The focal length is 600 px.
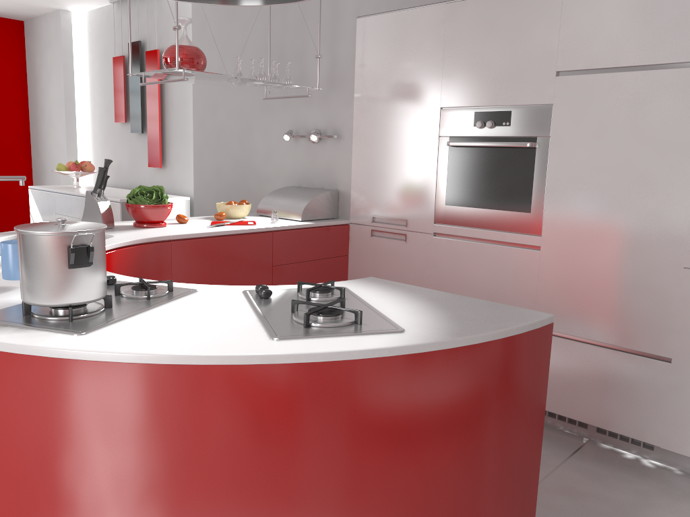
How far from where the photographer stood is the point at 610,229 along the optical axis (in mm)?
2558

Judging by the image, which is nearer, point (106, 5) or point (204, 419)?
point (204, 419)

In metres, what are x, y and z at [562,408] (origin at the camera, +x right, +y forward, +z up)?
(1.01, 2.79, -0.70)

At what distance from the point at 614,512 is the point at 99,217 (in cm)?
249

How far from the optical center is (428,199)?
3.17 meters

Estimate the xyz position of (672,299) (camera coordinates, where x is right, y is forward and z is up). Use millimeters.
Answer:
(1327, 2419, -165)

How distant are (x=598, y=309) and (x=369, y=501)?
1.76 m

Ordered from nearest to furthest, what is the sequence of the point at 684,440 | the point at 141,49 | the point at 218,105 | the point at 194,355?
the point at 194,355, the point at 684,440, the point at 218,105, the point at 141,49

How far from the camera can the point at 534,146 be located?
8.95 feet

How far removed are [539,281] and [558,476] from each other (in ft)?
2.84

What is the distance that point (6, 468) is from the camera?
3.98ft

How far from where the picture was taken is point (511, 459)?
146 cm

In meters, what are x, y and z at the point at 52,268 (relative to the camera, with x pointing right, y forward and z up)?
(-0.62, 1.27, -0.02)

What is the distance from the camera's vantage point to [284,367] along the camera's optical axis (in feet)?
3.79

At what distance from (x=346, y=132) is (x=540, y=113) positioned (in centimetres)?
119

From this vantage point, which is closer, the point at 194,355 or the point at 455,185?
the point at 194,355

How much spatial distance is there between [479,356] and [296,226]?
2053 millimetres

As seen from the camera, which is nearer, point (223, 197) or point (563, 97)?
point (563, 97)

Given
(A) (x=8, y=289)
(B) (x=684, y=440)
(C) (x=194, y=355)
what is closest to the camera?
(C) (x=194, y=355)

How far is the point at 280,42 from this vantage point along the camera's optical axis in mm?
3819

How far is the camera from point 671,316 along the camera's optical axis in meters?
2.43

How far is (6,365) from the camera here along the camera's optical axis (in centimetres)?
117

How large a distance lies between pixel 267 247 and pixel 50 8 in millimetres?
4443
